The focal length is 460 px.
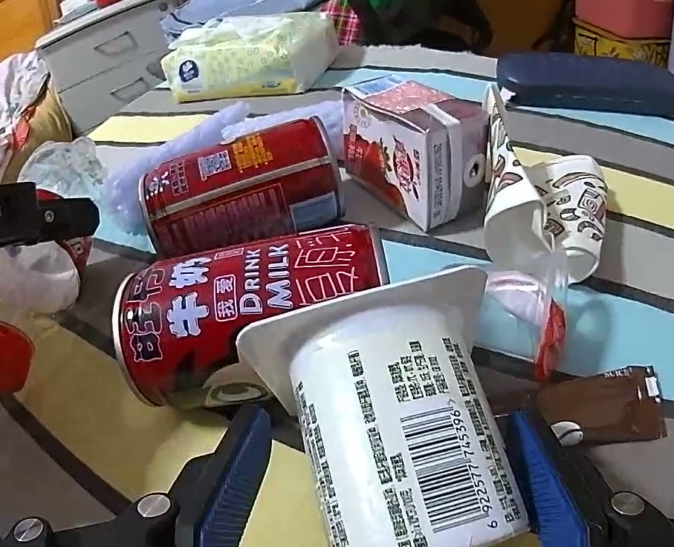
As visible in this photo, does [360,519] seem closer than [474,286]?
Yes

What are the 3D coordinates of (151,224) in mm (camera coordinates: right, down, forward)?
(-77, -21, 180)

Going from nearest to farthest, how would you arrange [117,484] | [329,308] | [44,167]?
[329,308], [117,484], [44,167]

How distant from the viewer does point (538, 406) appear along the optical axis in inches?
4.91

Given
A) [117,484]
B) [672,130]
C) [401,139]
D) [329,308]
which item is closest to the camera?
[329,308]

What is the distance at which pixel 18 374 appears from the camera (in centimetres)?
14.7

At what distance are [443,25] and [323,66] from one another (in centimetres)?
54.7

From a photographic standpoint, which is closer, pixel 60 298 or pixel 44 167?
pixel 60 298

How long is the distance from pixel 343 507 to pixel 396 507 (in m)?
0.01

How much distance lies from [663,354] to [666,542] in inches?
4.15

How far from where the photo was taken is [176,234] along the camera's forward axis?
183 millimetres

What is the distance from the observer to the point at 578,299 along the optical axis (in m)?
0.16

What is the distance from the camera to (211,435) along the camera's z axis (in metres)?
0.15

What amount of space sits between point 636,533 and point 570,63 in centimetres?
31.8

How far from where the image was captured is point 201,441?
144 mm

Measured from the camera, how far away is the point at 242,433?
0.10 meters

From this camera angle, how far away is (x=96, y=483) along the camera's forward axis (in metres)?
0.14

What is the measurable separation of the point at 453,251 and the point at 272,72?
0.749ft

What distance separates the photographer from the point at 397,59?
36.6 cm

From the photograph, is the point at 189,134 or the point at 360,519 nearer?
the point at 360,519

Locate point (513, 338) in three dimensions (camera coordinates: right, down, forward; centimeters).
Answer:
(6.2, 2.3, 15.3)

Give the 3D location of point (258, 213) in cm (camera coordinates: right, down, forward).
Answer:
(-3.2, -2.5, 18.7)

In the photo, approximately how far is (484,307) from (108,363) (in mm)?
156
